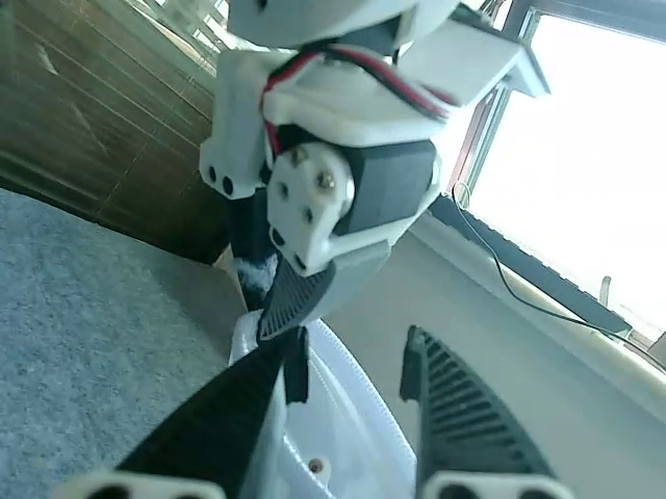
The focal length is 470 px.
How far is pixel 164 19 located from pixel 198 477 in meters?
0.637

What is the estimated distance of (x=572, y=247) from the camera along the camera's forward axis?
0.866 metres

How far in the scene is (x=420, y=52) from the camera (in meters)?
0.150

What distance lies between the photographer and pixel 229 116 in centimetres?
13.2

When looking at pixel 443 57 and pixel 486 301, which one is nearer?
pixel 443 57

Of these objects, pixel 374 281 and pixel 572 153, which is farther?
pixel 572 153

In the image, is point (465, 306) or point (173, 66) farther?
point (173, 66)

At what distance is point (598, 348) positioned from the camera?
407mm

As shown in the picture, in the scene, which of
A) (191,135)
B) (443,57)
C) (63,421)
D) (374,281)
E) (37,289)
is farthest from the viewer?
(191,135)

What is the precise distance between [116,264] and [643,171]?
79.1cm

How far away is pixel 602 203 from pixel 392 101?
823mm

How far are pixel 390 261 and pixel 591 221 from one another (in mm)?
460

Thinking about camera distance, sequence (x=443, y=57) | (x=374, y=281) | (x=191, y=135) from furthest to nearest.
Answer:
(x=191, y=135)
(x=374, y=281)
(x=443, y=57)

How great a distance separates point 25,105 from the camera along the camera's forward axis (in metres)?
0.548

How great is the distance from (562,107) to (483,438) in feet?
2.979

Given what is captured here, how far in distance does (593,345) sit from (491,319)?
0.103 metres

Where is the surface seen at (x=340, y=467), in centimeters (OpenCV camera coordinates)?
(-0.2, 7.1, 15.4)

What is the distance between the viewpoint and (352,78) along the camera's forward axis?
0.390ft

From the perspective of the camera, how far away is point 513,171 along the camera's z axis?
0.954 m

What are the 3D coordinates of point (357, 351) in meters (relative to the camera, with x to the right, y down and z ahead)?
(0.015, 0.126, 0.577)

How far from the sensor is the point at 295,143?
4.77 inches

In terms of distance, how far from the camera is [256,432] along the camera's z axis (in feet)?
0.290

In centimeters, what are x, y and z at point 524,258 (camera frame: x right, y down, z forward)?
(18.0, 0.8, 47.1)
